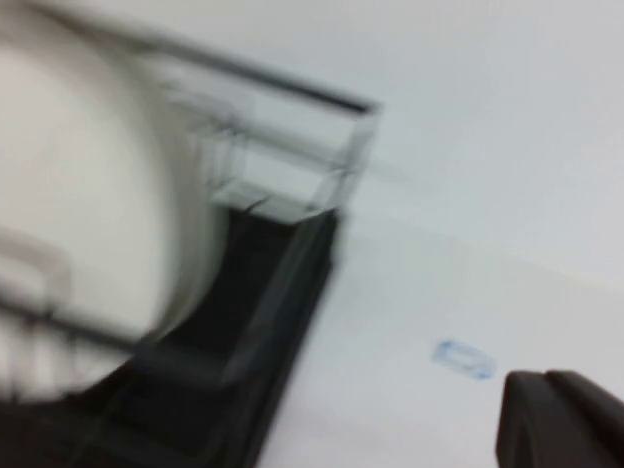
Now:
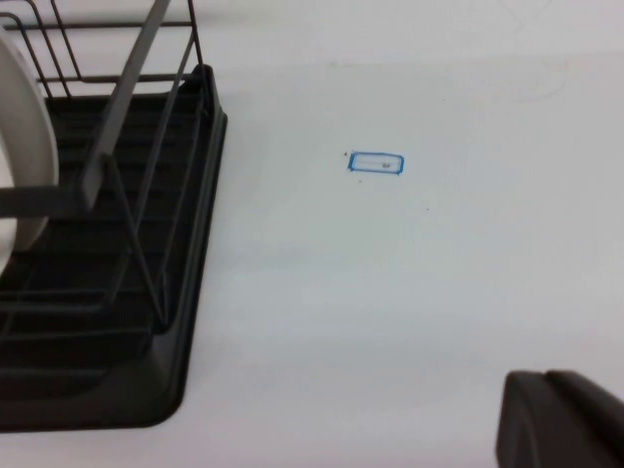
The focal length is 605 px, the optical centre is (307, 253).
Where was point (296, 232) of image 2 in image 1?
[371, 406]
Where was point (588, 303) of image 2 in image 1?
out of view
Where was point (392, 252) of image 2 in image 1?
[458, 466]
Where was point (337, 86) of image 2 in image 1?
[446, 265]
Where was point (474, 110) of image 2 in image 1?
[571, 340]
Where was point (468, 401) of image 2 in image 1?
out of view
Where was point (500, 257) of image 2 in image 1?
out of view
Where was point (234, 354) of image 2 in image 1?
out of view
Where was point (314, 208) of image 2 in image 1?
[394, 386]
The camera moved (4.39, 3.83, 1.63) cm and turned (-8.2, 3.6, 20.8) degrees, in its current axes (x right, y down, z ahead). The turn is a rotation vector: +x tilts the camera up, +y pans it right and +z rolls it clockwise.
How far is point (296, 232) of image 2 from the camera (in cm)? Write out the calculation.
In image 1: (371, 406)
Lens distortion: small
Without the rotation = (371, 406) rotated by (8.2, -3.6, -20.8) degrees = (366, 293)
Shift in x = 366 - 296 = 70 px
Pixels from centre = 366 - 307 = 59 px
Depth = (focal length × move right - pixels from centre × move ahead) / shift = (605 × 4.39 - 59 × 1.63) / 70 = (2655.95 - 96.17) / 70 = 2559.78 / 70 = 36.6 cm
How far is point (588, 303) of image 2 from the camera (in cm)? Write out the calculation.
In image 1: out of view, so can't triangulate
Estimated depth ≈ 32.0 cm
